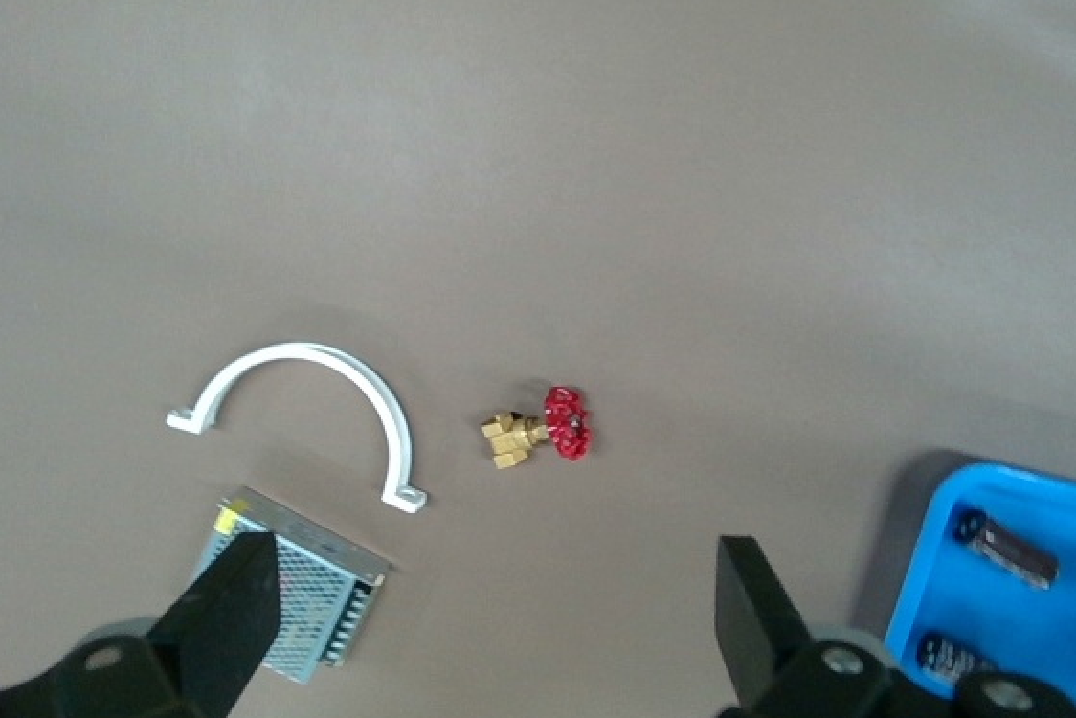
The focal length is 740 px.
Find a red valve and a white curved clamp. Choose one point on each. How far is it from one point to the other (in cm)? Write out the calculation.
Red valve: pixel (569, 429), depth ≈ 50.7 cm
White curved clamp: pixel (196, 420), depth ≈ 54.7 cm
Difference in the image plane ≈ 27.5 cm
Depth difference = 54.7 - 50.7 = 4.0 cm
Straight-line distance = √(difference in the image plane² + depth difference²) = √(27.5² + 4.0²) = 27.8 cm
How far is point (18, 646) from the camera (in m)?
0.605
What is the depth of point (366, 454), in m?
0.565
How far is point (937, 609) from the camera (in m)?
0.539
